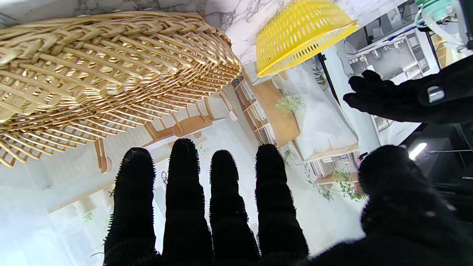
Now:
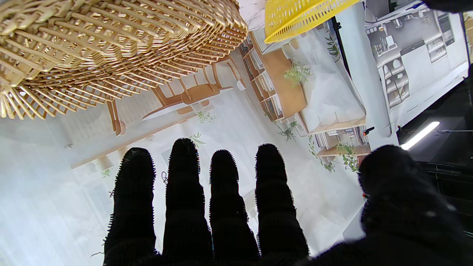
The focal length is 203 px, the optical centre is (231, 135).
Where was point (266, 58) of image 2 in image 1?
[257, 88]
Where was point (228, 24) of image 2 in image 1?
[220, 61]
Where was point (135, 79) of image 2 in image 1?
[122, 117]
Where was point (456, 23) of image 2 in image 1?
[429, 52]
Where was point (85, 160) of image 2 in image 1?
[65, 202]
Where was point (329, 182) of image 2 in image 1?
[329, 212]
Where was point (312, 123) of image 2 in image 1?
[306, 151]
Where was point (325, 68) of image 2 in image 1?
[314, 96]
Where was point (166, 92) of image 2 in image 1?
[157, 126]
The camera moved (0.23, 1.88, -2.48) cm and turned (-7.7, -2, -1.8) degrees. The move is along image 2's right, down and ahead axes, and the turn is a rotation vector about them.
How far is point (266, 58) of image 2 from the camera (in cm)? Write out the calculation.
Same point in image 1: (257, 88)
Lens distortion: small
With the camera's turn undone = (257, 88) rotated by (7.7, 2, 1.8) degrees = (267, 59)
Disparity in x = 267 - 266 = 1 px, too small to triangulate
Estimated depth ≈ 103.3 cm
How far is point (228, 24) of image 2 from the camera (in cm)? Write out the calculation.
Same point in image 1: (220, 61)
Lens distortion: small
With the camera's turn undone = (220, 61) rotated by (7.7, 2, 1.8) degrees = (230, 28)
Disparity in y = 28 - 24 = 4 px, too small to triangulate
Estimated depth ≈ 22.5 cm
